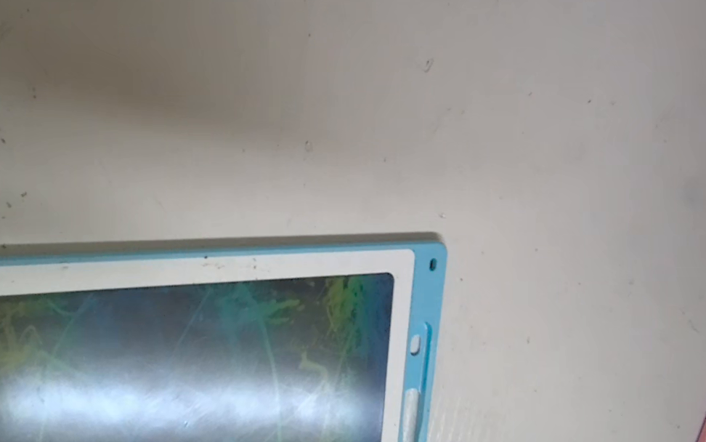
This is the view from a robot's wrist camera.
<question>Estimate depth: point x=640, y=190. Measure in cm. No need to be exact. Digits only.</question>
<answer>25</answer>
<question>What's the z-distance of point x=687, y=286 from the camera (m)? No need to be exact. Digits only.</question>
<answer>0.28</answer>
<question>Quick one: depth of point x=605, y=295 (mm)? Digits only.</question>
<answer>255</answer>
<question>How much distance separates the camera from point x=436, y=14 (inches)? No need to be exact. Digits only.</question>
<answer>8</answer>
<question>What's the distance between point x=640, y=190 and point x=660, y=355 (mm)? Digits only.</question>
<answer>94</answer>
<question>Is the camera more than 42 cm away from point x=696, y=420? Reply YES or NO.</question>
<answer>NO</answer>
